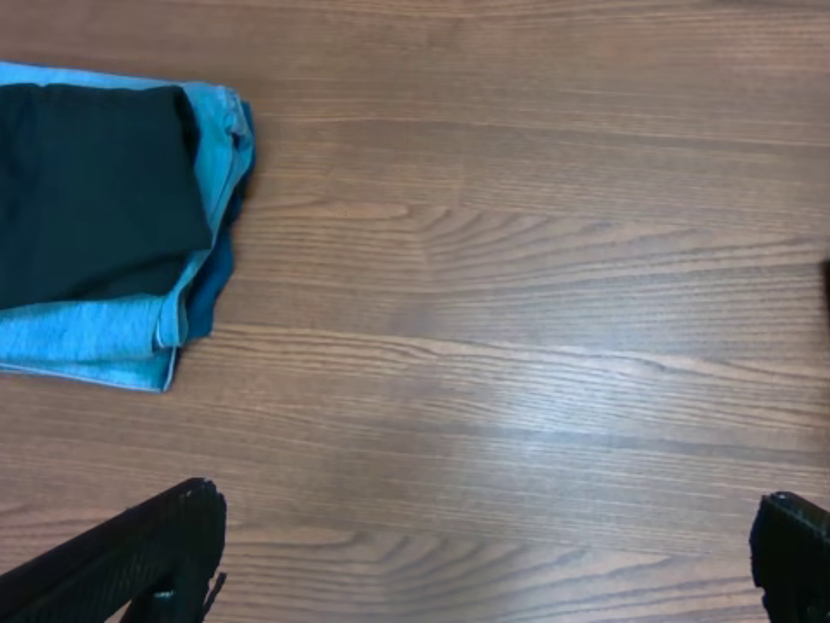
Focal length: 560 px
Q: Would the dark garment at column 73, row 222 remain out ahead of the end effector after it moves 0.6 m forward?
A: no
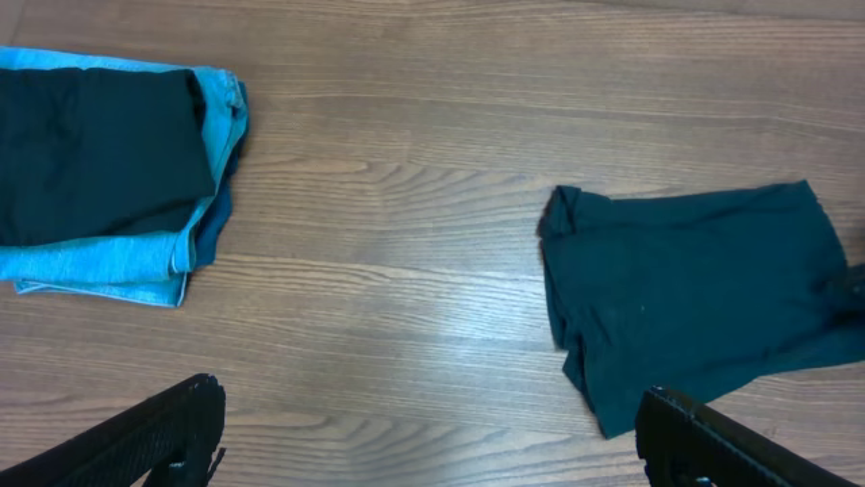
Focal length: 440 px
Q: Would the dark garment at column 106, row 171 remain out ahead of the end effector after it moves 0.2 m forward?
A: yes
